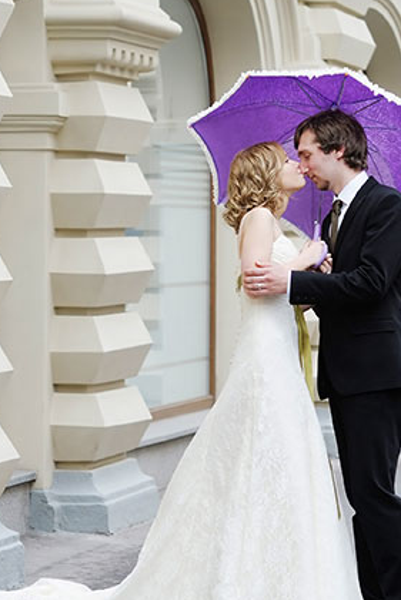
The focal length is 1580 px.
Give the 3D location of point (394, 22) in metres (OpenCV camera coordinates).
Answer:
(1.64, -2.35, 13.32)

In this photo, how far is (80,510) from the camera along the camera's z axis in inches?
305

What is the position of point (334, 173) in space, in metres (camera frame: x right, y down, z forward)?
(0.48, -0.45, 5.61)

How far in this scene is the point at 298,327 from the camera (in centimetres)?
589

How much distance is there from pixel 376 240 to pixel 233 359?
2.55 ft

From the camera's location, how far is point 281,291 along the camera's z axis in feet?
18.3

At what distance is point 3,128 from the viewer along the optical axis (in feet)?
25.3

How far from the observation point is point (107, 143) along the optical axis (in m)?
7.80

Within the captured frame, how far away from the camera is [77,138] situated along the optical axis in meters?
7.76

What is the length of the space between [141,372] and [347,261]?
422 cm

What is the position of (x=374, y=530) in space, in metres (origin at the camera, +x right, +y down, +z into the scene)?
(0.60, 0.80, 5.45)

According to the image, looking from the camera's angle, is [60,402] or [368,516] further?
[60,402]

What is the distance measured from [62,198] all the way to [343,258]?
2.50m

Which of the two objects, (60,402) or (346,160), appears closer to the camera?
(346,160)

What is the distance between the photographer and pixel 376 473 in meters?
5.43

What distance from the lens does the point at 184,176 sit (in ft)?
34.0

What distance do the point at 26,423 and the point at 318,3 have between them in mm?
4529

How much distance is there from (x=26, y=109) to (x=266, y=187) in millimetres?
2289

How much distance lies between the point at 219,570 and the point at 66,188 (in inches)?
108

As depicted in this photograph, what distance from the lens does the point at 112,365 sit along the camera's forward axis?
7937 mm

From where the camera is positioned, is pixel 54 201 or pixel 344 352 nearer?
pixel 344 352
